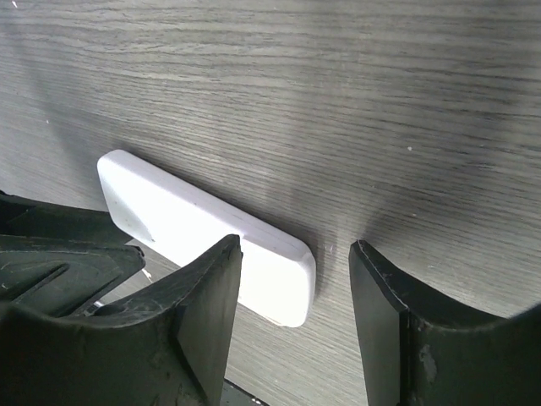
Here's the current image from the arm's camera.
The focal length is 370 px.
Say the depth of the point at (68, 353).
5 cm or so.
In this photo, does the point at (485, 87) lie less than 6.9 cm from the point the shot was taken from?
Nope
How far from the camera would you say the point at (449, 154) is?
About 11 cm from the camera.
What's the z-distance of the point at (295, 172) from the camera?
That's 15 cm.
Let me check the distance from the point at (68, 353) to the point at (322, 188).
Best guess: 11 cm.
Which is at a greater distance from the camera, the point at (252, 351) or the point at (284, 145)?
The point at (252, 351) is deeper.
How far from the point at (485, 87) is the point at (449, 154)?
It comes to 2 cm.
